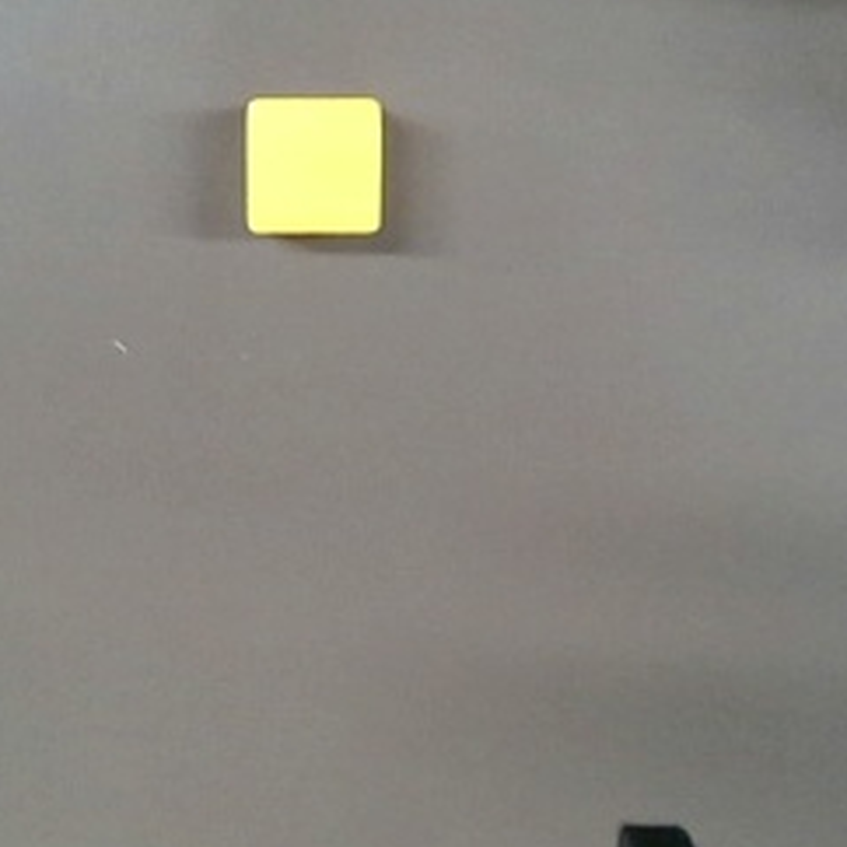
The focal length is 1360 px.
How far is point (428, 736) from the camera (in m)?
0.59
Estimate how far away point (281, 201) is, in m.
0.51
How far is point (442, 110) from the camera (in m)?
0.55
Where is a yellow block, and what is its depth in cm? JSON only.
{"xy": [316, 148], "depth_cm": 50.5}
